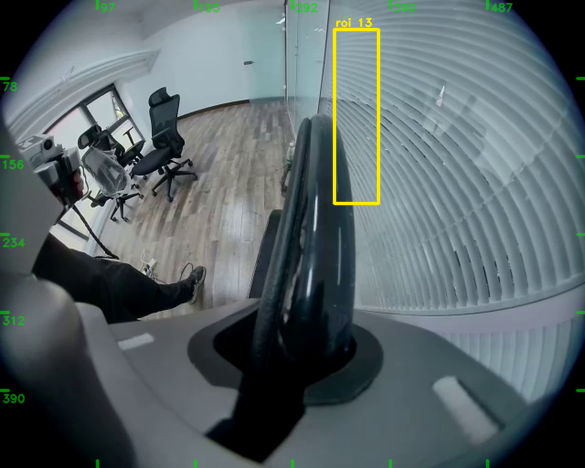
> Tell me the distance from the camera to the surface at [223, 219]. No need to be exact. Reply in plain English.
The estimated depth of the surface at [223, 219] from the camera is 120 cm.
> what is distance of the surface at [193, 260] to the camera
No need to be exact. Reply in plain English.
The camera sees the surface at [193, 260] at a depth of 101 cm.
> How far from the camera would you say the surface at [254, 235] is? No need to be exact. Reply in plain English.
Seen from the camera, the surface at [254, 235] lies at a depth of 112 cm.
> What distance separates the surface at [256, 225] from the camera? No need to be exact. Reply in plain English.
Along the camera's viewing axis, the surface at [256, 225] is 117 cm out.
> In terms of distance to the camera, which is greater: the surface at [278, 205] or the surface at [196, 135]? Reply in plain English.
In terms of distance to the camera, between the surface at [278, 205] and the surface at [196, 135] the larger belongs to the surface at [196, 135].
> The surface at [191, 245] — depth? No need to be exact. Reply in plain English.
The surface at [191, 245] is at a depth of 107 cm.
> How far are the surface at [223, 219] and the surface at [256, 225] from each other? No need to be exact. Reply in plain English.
The distance from the surface at [223, 219] to the surface at [256, 225] is 34 cm.
